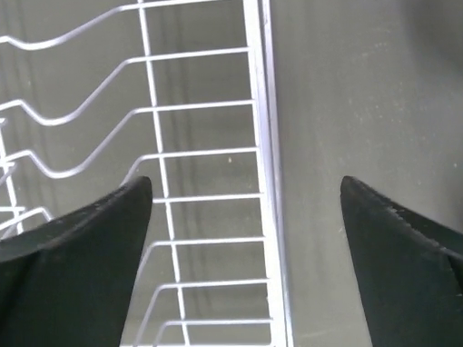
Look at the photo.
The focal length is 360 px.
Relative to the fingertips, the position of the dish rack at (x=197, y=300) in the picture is lower.
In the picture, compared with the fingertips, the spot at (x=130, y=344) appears lower.
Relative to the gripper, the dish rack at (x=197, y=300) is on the left.
